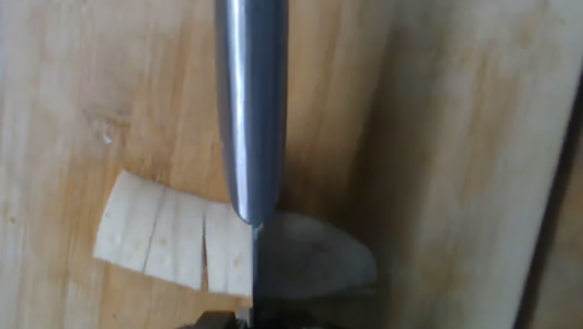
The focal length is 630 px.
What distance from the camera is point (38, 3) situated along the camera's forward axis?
222mm

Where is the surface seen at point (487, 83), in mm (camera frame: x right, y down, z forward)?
(70, -29, 228)

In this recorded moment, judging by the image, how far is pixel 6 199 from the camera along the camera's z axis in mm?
239

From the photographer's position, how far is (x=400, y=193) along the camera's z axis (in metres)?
0.238

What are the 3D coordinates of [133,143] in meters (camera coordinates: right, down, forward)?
(-0.059, -0.008, 0.232)

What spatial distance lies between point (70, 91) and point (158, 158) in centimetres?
4.0

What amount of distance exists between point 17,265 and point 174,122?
8.5 cm

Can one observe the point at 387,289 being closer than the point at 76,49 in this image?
No

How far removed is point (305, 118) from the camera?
23.2 centimetres

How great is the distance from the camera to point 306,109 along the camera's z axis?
231 millimetres

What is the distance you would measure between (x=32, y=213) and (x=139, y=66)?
71 millimetres

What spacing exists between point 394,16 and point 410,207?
7.1cm

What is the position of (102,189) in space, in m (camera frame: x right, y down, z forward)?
(-0.071, 0.009, 0.235)

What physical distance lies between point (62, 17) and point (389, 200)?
0.137m

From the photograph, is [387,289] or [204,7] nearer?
[204,7]

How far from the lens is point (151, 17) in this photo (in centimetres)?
22.2

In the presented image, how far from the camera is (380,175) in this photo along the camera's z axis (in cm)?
23.6

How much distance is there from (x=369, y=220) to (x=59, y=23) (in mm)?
135

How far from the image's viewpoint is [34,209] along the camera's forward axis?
239mm

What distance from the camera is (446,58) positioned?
0.226 metres
